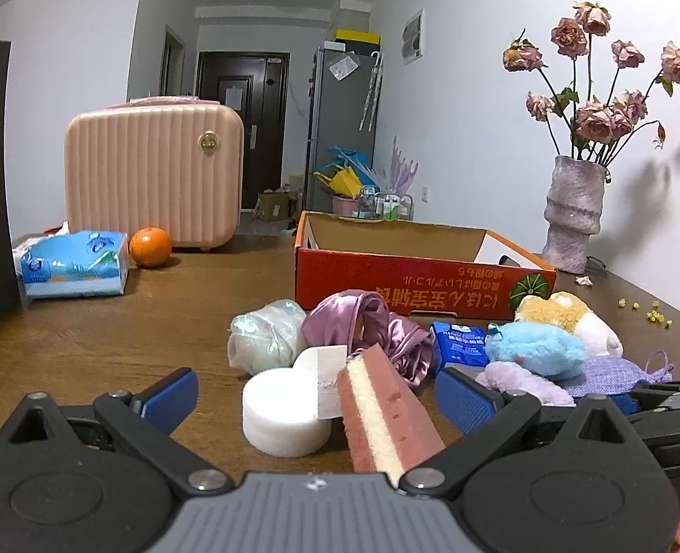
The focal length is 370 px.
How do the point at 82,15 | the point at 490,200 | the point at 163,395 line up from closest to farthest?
the point at 163,395 → the point at 490,200 → the point at 82,15

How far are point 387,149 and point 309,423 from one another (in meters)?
2.766

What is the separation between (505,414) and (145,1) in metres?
3.320

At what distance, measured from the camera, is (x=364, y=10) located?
3.134m

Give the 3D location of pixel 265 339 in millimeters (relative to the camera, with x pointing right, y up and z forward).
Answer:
(-53, -46, 262)

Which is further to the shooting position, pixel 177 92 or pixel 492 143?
pixel 177 92

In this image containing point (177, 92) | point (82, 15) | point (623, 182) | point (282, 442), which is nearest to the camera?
point (282, 442)

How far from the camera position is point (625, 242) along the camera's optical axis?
0.726 m

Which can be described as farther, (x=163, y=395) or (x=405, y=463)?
(x=405, y=463)

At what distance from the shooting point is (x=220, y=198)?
1.798 ft

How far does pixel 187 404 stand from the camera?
0.124m

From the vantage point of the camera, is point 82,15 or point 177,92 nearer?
point 82,15

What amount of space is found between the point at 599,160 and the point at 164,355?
2.716ft

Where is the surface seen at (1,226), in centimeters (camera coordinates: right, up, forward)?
(-40.2, 6.2, 30.4)

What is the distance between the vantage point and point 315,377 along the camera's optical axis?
0.719 ft

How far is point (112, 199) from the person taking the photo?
50.7cm

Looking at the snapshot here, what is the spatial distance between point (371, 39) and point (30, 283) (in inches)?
132.91

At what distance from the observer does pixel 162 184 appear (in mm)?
520

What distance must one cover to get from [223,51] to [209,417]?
5.023 meters

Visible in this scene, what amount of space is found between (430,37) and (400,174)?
0.952 m

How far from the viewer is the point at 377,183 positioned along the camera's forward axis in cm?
252.5

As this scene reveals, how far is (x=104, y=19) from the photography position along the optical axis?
6.177 feet

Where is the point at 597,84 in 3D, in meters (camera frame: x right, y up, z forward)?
(0.732, 0.535, 0.753)
